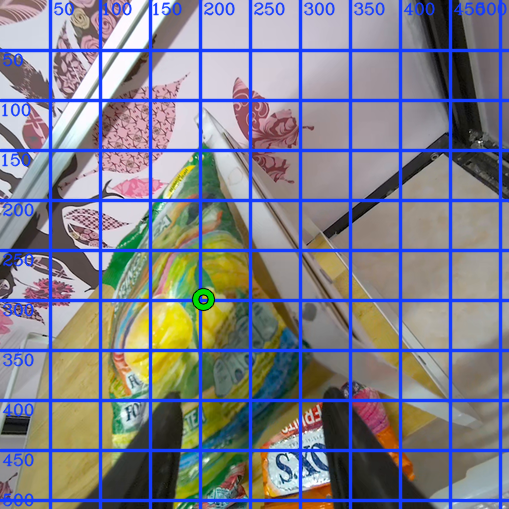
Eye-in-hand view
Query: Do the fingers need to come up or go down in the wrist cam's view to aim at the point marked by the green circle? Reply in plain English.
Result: Shift up.
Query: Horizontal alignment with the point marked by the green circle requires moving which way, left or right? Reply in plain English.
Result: That's left.
